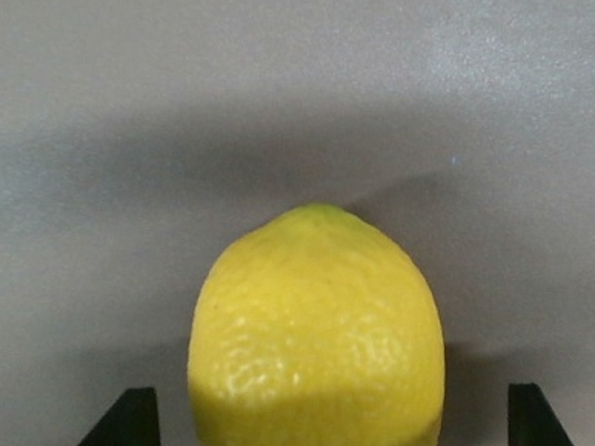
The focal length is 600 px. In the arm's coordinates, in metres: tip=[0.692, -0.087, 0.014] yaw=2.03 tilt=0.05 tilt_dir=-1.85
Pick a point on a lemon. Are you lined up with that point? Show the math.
Lemon: at (315, 360)
Going straight down, the gripper lands at: (334, 394)
Error right in the picture: about 0.000 m
Error up in the picture: about 0.025 m
Picture right, in the arm's axes = (cos(yaw), sin(yaw)) = (cos(2.03), sin(2.03)) = (-0.443, 0.896)
Picture up, in the arm's axes = (-sin(yaw), cos(yaw)) = (-0.896, -0.443)
Move = error right * picture right + error up * picture up = 0.000 * (-0.443, 0.896) + 0.025 * (-0.896, -0.443) = (-0.022, -0.011) m
Target = tip + move = (0.692, -0.087) + (-0.022, -0.011) = (0.670, -0.098) m
Length of the move = sqrt((-0.022)^2 + (-0.011)^2) = 0.025 m
Lined up (within 0.02 m)? 0.025 >= 0.02, so no
